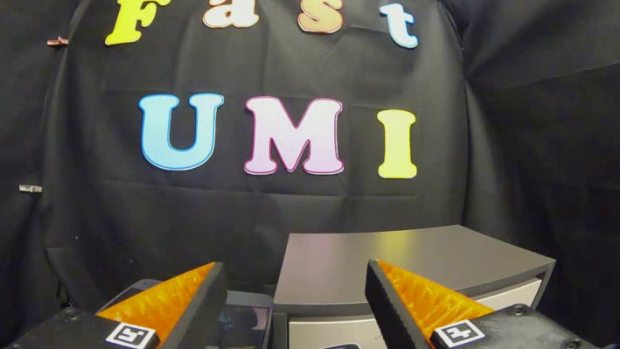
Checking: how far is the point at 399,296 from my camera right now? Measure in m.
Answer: I'd say 0.112 m.
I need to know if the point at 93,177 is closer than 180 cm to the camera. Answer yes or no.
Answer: yes
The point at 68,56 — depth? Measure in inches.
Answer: About 32.8 in.
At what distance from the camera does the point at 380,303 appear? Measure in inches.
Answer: About 4.7 in.
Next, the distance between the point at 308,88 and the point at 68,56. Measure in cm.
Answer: Straight line: 112.9 cm.
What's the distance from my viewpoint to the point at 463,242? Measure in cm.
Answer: About 45.7 cm.
